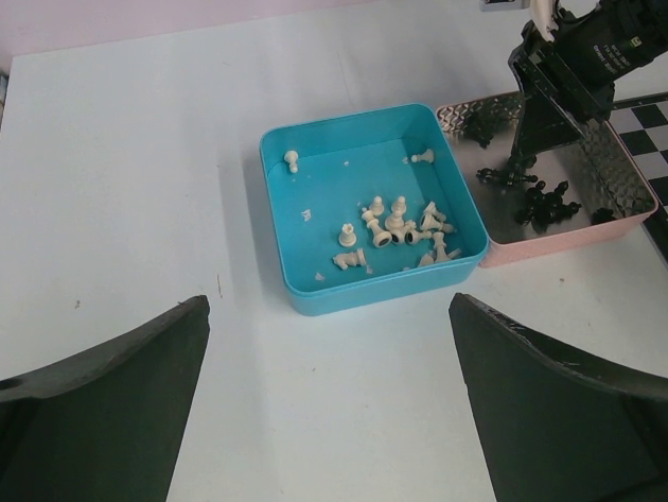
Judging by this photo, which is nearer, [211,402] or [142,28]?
[211,402]

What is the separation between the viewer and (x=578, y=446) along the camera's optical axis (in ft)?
0.238

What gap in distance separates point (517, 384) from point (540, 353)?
1.0 centimetres

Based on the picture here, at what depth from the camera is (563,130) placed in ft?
1.238

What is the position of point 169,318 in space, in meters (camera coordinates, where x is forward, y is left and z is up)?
(0.122, 0.049, -0.020)

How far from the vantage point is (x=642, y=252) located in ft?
1.357

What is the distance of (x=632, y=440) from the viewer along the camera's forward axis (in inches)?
2.34

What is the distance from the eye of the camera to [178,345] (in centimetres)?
12.1

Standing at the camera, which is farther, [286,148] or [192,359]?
[286,148]

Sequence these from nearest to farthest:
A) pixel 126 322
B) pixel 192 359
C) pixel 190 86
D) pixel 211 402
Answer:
pixel 192 359 → pixel 211 402 → pixel 126 322 → pixel 190 86

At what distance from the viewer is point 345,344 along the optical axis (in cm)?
38.1

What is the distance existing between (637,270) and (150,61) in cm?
62.6

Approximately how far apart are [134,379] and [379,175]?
1.290ft

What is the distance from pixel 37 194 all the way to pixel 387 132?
39.8cm

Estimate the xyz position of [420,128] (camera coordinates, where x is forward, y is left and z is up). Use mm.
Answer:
(454, -95, 133)

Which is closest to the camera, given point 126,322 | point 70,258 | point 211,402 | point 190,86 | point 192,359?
point 192,359

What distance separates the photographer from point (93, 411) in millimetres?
79

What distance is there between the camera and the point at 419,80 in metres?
0.524

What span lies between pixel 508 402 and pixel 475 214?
296 millimetres

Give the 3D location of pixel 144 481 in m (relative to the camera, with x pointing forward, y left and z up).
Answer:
(0.099, 0.046, -0.056)

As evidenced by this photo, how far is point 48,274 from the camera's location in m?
0.419

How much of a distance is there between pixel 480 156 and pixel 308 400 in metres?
0.323

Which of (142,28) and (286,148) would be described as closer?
(286,148)
